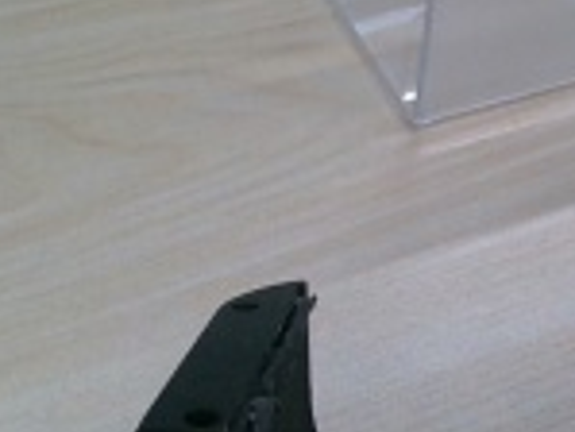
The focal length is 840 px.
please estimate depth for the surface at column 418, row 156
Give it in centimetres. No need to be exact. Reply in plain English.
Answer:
The surface at column 418, row 156 has a depth from the camera of 19cm.
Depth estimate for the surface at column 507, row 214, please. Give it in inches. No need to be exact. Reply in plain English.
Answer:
The depth of the surface at column 507, row 214 is 7in.
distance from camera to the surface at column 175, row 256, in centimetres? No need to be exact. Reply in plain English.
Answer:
The estimated depth of the surface at column 175, row 256 from the camera is 18cm.
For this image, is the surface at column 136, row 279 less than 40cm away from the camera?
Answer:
yes
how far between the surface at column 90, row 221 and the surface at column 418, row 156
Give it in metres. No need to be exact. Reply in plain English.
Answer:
A straight line from the surface at column 90, row 221 to the surface at column 418, row 156 would be 0.07m long.
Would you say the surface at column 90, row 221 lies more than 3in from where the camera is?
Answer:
yes
